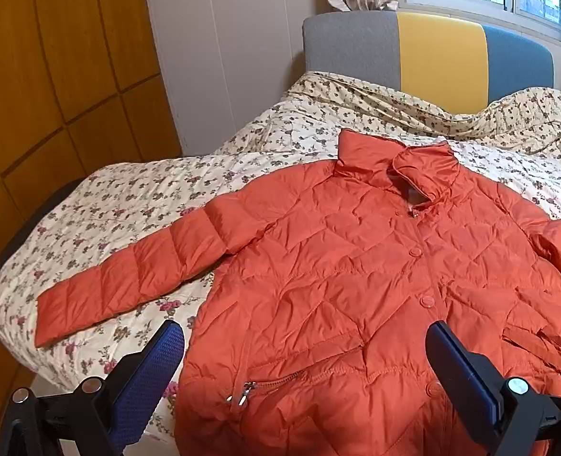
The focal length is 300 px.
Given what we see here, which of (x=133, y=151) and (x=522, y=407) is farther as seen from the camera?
(x=133, y=151)

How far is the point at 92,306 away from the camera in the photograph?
1.202 feet

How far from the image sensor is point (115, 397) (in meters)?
0.064

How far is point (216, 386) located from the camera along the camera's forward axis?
270 millimetres

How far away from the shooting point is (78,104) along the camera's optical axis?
104.0cm

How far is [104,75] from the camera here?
115.2 cm

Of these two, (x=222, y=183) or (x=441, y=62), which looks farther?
(x=441, y=62)

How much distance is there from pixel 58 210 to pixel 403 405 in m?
0.901

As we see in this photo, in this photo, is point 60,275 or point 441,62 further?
point 441,62

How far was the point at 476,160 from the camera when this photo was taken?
70.5cm

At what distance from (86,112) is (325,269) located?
1368 millimetres

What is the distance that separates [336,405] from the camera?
216mm

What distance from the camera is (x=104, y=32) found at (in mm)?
1051

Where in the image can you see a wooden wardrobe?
(19, 114)

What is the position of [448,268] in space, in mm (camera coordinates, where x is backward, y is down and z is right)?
(-337, 51, 217)

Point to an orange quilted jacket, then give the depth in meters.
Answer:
[353, 285], 0.318 meters

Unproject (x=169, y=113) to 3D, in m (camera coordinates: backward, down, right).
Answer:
(-1.739, -0.750, -0.734)

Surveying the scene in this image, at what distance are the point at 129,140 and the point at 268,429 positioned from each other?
160.0cm

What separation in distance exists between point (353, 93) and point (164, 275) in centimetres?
99.8
